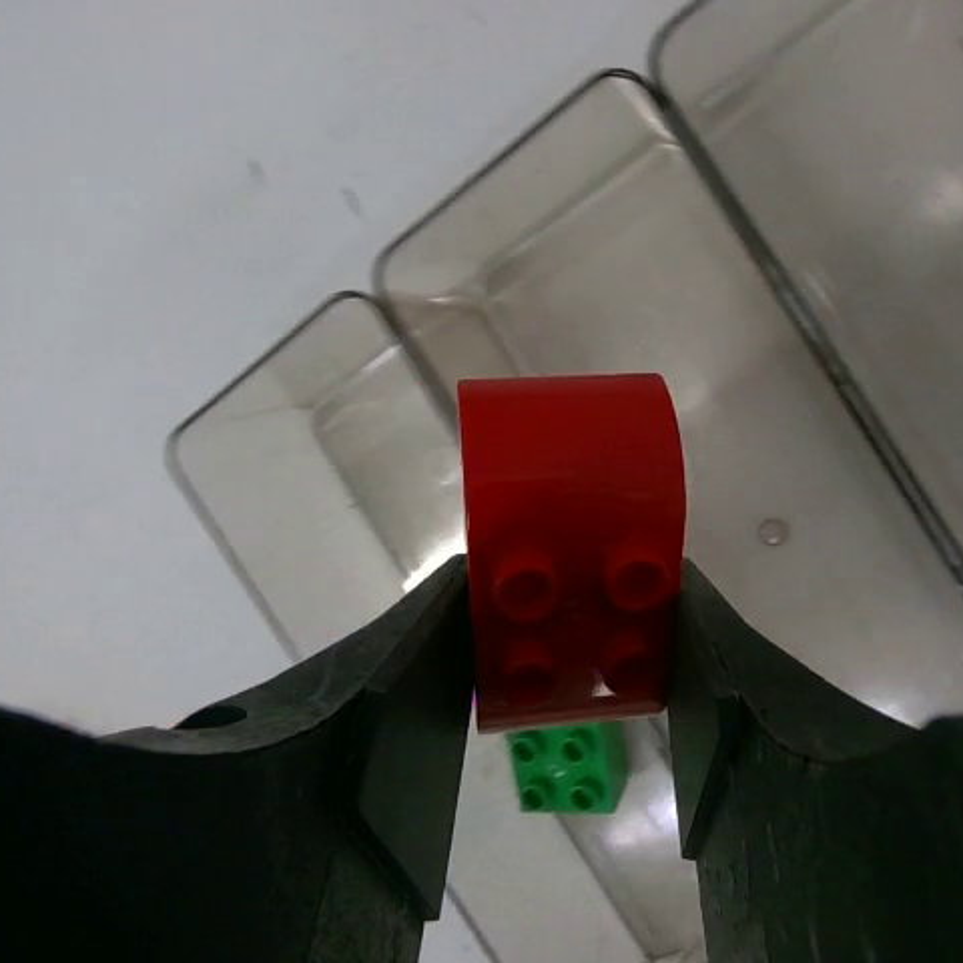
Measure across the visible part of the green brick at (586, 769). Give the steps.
Real size: about 3.7 cm
Edges: (514, 778), (629, 765)
Size in the image = sqrt((629 - 514)^2 + (778 - 765)^2) = 116 px
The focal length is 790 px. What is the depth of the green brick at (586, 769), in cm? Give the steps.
Distance = focal length * real size / size in the image = 790 * 3.7 / 116 = 25.2 cm
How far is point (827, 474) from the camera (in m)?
0.226
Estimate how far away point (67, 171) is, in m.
0.277
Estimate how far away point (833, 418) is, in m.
0.222
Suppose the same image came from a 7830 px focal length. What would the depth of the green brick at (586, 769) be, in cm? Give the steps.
Distance = focal length * real size / size in the image = 7830 * 3.7 / 116 = 249.8 cm
